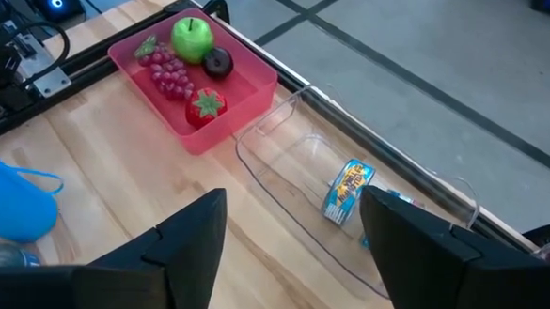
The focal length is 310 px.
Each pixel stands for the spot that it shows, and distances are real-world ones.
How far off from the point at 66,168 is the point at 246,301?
1.142ft

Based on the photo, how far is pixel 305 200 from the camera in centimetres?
44.8

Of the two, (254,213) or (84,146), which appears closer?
(254,213)

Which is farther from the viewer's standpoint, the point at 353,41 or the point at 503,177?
the point at 353,41

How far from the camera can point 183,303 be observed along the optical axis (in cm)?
6.7

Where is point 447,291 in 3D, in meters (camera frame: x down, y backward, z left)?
(0.029, -0.065, -0.037)

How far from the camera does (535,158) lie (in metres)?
1.468

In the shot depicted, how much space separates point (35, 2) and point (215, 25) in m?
2.021

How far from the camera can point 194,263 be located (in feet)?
0.236

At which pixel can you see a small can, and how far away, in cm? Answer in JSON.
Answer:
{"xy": [349, 188], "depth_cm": 36.4}

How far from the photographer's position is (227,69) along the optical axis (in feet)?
1.755

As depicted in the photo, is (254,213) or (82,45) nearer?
(254,213)

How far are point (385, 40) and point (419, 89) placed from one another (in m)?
0.421

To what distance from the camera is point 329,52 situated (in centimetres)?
184.1

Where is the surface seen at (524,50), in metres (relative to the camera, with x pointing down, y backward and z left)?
(-0.634, -1.853, -1.515)

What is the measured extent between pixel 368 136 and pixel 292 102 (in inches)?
5.62

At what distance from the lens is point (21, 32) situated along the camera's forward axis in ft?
1.877

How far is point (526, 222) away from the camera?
130.7 cm
